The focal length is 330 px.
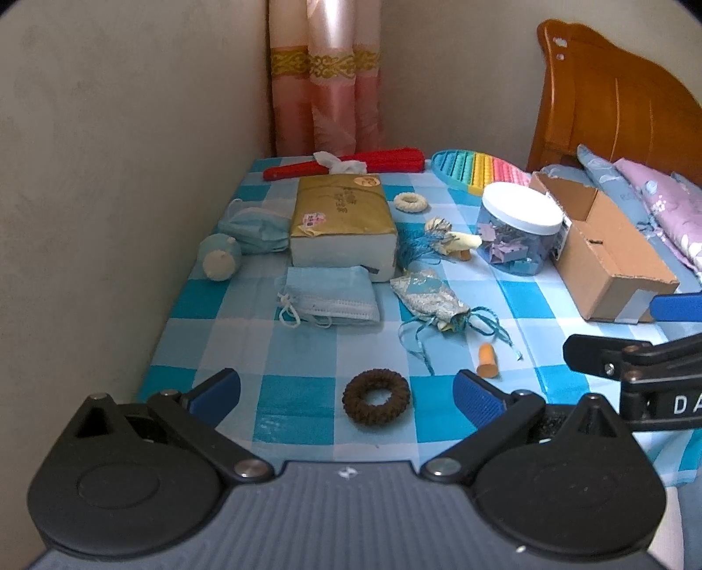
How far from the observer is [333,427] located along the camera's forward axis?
21.2 cm

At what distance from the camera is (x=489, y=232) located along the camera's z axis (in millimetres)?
334

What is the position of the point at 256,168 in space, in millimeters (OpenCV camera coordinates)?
(-164, -226, 540)

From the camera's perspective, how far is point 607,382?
22.5 centimetres

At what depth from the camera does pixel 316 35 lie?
475 millimetres

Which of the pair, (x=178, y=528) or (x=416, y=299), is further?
(x=416, y=299)

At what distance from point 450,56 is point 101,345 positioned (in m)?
1.304

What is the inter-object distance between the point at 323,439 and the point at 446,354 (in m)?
0.121

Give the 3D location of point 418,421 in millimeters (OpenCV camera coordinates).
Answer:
(49, 89, 215)

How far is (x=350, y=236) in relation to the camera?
0.282 meters

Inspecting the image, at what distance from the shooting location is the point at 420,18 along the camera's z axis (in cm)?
83.5

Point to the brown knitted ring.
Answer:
(375,395)

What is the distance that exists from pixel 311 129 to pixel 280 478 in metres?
0.730

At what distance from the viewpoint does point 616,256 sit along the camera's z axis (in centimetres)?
35.2

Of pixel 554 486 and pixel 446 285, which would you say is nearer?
pixel 554 486

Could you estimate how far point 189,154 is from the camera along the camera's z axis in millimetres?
309

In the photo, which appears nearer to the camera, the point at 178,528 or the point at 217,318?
the point at 178,528

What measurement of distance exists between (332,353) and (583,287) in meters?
0.267
